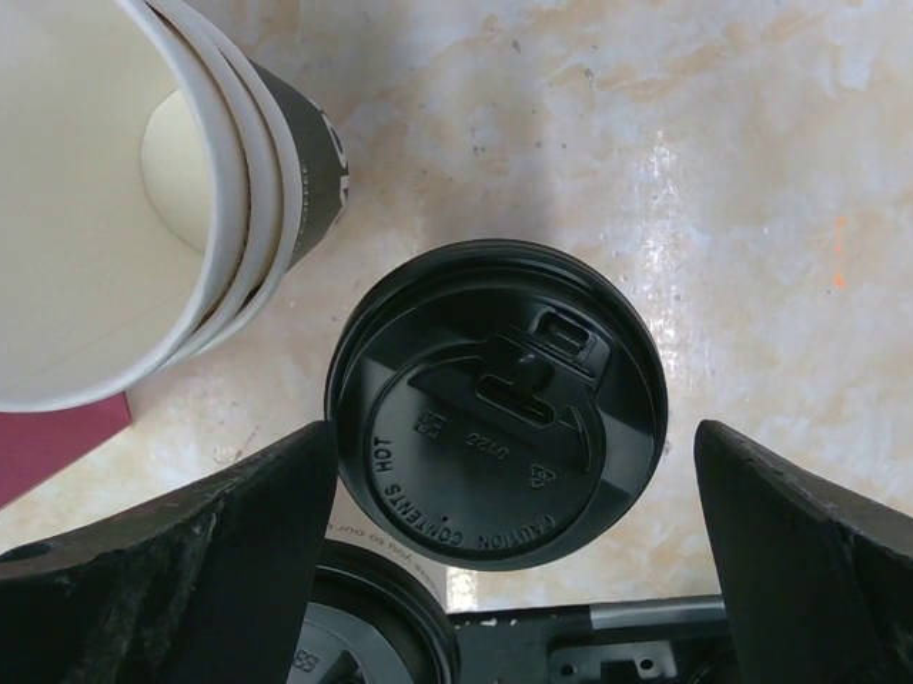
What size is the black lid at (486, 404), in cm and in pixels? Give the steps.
True size ≈ 8.4 cm
Edges: (327, 404), (665, 404)
Size in pixels = 665 - 327 = 338 px
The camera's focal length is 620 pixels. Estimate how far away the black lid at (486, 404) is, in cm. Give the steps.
Depth = focal length × true size / size in pixels = 620 × 8.4 / 338 = 15.4 cm
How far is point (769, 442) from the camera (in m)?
0.288
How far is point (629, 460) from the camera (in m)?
0.155
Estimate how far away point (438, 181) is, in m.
0.250
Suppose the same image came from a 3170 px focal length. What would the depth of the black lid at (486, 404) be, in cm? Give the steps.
Depth = focal length × true size / size in pixels = 3170 × 8.4 / 338 = 78.8 cm
